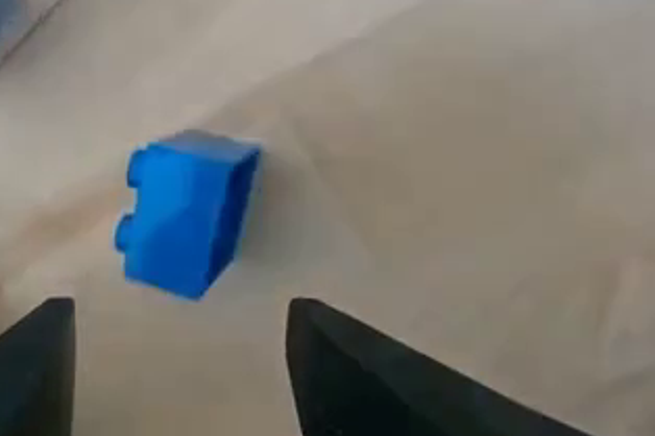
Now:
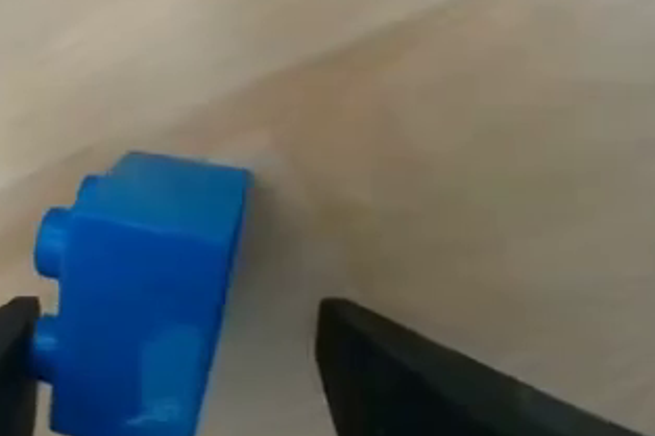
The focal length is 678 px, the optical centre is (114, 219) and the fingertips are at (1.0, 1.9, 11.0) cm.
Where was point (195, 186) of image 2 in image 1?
[219, 154]
